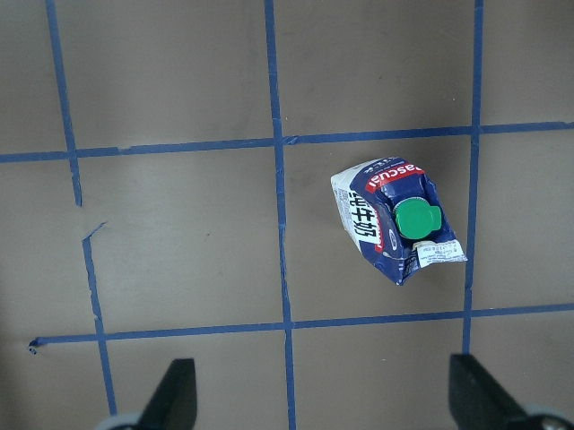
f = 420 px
Of the point at 178,374 and the point at 499,363, the more remote from the camera is the point at 499,363.
In camera coordinates, the point at 305,60 has a depth of 47.7 cm.
The distance separating the point at 82,173 and the point at 499,363 is roughly 59.5 cm.
The distance from the camera to the point at 484,264 is 53.6 cm.
In camera coordinates, the point at 260,147 has a depth of 49.7 cm.
The direct distance between the point at 305,60 and the point at 484,264 works out to 34.0 cm.
